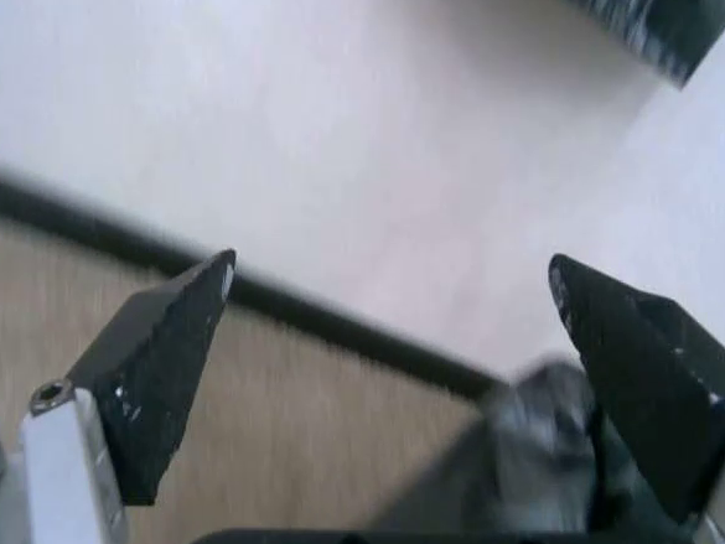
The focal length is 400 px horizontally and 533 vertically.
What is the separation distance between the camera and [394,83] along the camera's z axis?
0.389 m

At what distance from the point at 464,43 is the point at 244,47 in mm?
203

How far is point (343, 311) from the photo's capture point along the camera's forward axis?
55.4 centimetres

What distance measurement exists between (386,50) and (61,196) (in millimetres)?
385

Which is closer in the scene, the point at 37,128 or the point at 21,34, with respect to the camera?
the point at 21,34

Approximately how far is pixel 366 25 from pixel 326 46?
0.129ft

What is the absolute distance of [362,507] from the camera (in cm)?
45.4

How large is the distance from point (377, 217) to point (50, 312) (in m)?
0.356

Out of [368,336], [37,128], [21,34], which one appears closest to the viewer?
[21,34]

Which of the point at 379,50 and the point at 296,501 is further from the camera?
the point at 296,501

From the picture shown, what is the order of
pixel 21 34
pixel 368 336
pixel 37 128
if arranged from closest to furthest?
pixel 21 34 < pixel 37 128 < pixel 368 336

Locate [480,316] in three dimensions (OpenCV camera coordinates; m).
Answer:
(0.161, 0.046, 0.555)

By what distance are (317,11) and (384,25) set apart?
60mm

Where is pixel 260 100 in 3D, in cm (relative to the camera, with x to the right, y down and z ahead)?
(-10.1, -12.8, 39.7)

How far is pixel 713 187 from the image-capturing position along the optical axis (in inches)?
17.31

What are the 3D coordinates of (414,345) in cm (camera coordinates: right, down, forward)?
(7.6, 8.0, 59.2)

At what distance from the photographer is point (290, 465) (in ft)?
1.453

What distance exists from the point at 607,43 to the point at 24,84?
1.826 ft

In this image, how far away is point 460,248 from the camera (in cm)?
49.5

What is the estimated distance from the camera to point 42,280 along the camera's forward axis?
42.4 cm

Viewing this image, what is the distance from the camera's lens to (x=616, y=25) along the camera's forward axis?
1.048 feet

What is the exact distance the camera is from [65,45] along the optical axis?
1.202ft

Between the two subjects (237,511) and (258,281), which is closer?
(237,511)
